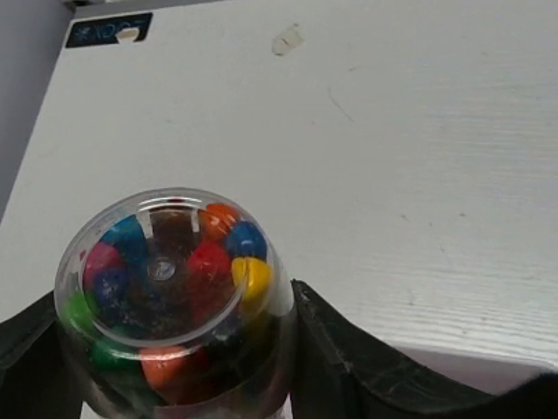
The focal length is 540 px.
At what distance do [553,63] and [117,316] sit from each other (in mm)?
375

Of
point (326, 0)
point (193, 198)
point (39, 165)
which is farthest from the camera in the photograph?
point (39, 165)

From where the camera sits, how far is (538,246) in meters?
0.35

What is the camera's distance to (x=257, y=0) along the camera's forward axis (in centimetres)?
50.0

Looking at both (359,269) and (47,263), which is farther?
(47,263)

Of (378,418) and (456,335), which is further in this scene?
(456,335)

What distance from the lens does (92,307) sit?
10.3 cm

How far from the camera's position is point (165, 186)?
0.46 m

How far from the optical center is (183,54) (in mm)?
509

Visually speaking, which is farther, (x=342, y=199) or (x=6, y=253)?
(x=6, y=253)

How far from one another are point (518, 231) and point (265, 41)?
0.26m

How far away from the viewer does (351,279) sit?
0.38m

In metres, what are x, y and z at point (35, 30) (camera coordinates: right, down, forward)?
(-0.276, -0.203, 0.586)

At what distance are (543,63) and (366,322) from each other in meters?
0.21

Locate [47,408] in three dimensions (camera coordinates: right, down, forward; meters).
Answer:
(-0.045, 0.039, 0.098)

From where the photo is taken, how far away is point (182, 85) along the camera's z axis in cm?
49.5

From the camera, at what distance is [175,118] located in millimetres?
484

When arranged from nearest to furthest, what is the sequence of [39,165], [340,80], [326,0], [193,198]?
[193,198] < [340,80] < [326,0] < [39,165]

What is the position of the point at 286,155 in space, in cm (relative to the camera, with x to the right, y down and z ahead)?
(0.5, -4.2, 43.0)

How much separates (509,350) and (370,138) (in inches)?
6.75

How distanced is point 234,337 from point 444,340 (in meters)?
0.28

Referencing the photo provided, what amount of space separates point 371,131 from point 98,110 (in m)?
0.27

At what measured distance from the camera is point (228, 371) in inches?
3.94
